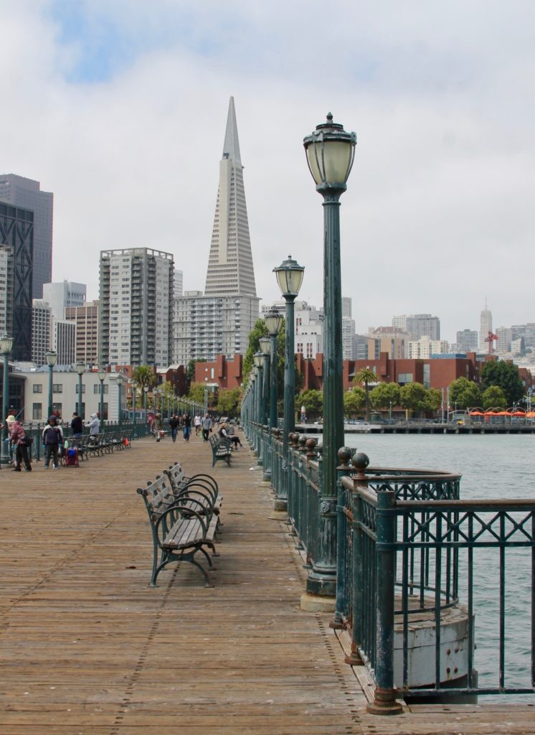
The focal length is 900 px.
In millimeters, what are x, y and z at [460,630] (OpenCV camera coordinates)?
(1614, 2196, 7551)

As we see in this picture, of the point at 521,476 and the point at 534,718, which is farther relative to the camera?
the point at 521,476

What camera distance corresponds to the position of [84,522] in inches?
576

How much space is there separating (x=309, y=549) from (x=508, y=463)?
6911cm

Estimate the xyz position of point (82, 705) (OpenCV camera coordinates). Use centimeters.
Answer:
(-111, 203, 544)

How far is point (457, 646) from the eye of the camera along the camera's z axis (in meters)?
7.54

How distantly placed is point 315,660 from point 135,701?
1441 mm

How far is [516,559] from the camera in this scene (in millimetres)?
24250

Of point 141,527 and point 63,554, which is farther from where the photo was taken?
point 141,527

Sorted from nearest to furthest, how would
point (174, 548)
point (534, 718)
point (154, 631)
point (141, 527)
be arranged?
1. point (534, 718)
2. point (154, 631)
3. point (174, 548)
4. point (141, 527)

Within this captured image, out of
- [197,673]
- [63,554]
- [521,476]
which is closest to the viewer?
[197,673]

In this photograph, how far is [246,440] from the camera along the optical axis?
2461 inches

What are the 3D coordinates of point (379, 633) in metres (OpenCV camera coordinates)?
(0.64, 1.52, 5.18)

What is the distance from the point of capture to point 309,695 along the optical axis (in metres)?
5.57

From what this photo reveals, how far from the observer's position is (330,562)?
804 centimetres

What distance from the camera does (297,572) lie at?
1005 cm

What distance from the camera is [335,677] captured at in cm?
598

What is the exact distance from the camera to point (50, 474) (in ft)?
85.2

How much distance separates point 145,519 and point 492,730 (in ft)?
35.1

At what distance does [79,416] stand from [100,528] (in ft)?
73.9

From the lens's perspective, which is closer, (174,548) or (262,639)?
(262,639)

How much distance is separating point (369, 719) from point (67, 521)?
10.3m

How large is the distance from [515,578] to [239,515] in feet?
28.6
